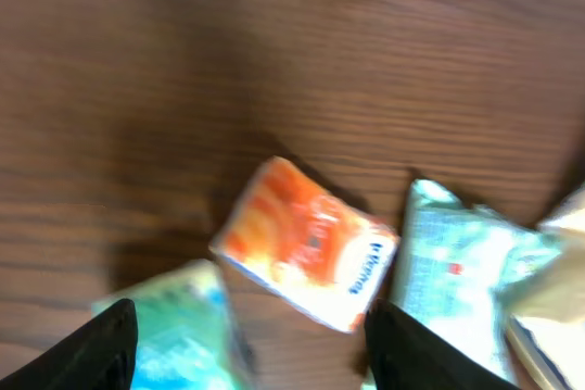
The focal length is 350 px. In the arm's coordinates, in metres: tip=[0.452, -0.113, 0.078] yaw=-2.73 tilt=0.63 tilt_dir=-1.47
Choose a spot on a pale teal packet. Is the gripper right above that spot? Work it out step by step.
Pale teal packet: pixel (470, 253)
Where the gripper would land: (209, 283)
Error right in the picture ≈ 0.129 m
Error up in the picture ≈ 0.017 m
Picture right, in the arm's axes = (cos(yaw), sin(yaw)) = (cos(-2.73), sin(-2.73)) = (-0.916, -0.400)
Picture up, in the arm's axes = (-sin(yaw), cos(yaw)) = (0.400, -0.916)
Move = error right × picture right + error up × picture up = 0.129 × (-0.916, -0.400) + 0.017 × (0.400, -0.916) = (-0.111, -0.067) m
New position = tip + move = (0.452, -0.113) + (-0.111, -0.067) = (0.341, -0.180) m
Length of the move = √((-0.111)² + (-0.067)²) = 0.130 m
Lined up (within 0.02 m)? 0.130 ≥ 0.02, so no
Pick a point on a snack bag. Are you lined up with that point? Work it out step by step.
Snack bag: pixel (310, 248)
Where the gripper would land: (209, 283)
Error right in the picture ≈ 0.044 m
Error up in the picture ≈ 0.019 m
Picture right, in the arm's axes = (cos(yaw), sin(yaw)) = (cos(-2.73), sin(-2.73)) = (-0.916, -0.400)
Picture up, in the arm's axes = (-sin(yaw), cos(yaw)) = (0.400, -0.916)
Move = error right × picture right + error up × picture up = 0.044 × (-0.916, -0.400) + 0.019 × (0.400, -0.916) = (-0.033, -0.035) m
New position = tip + move = (0.452, -0.113) + (-0.033, -0.035) = (0.419, -0.148) m
Length of the move = √((-0.033)² + (-0.035)²) = 0.048 m
Lined up (within 0.02 m)? 0.048 ≥ 0.02, so no
